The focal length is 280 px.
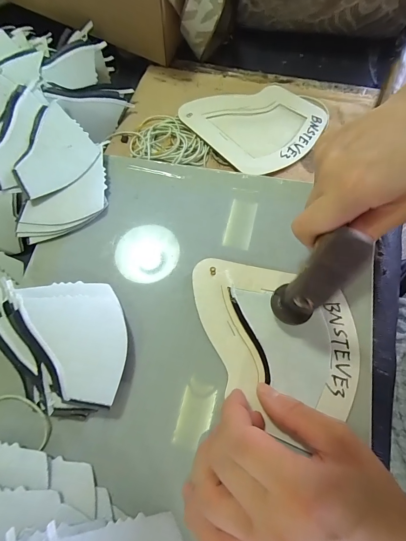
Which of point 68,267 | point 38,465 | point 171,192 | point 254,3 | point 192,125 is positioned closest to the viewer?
point 38,465

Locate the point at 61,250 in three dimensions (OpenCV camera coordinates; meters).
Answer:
(-0.123, -0.018, 0.246)

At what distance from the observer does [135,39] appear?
0.33m

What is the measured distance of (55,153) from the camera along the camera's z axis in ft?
0.85

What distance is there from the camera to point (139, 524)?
169 millimetres

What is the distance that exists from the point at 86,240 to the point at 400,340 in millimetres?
333

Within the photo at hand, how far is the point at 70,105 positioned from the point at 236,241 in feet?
0.74

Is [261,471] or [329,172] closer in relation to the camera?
[261,471]

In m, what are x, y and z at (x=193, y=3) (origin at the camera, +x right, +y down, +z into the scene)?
(-0.009, -0.275, 0.293)

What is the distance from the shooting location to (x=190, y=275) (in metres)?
0.24

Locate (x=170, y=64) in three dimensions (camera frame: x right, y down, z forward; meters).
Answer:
(-0.040, -0.253, 0.348)

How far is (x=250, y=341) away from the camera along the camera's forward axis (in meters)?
0.22

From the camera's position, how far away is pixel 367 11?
0.33m

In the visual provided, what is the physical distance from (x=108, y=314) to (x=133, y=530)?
0.13 m

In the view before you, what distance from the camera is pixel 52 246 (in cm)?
24.9

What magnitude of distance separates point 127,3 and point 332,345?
15.20 inches

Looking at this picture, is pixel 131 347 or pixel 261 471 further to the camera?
pixel 131 347

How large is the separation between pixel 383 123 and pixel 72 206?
0.795ft

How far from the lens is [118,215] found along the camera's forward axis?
0.26m

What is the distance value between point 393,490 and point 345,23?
1.549 feet

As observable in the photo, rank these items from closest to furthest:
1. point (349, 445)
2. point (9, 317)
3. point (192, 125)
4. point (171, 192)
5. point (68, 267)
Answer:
1. point (349, 445)
2. point (9, 317)
3. point (68, 267)
4. point (171, 192)
5. point (192, 125)

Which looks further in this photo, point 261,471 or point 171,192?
point 171,192

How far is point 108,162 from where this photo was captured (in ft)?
0.91
